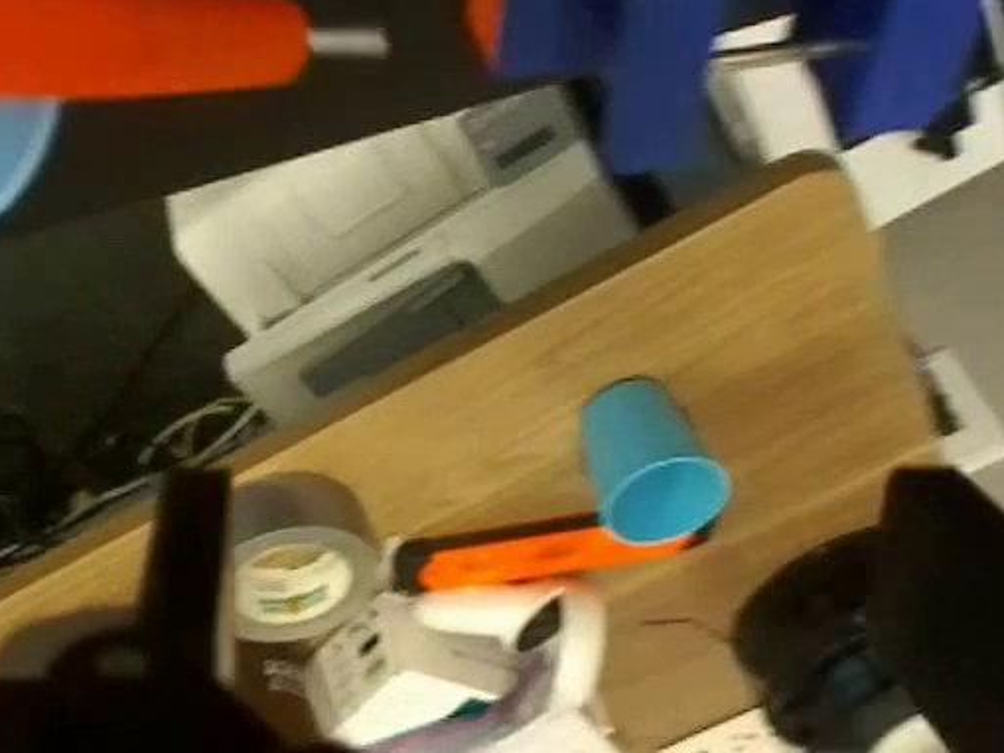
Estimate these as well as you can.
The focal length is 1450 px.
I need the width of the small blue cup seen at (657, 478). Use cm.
It's about 6.9 cm across.
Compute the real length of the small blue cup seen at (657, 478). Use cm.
It comes to about 10.0 cm.
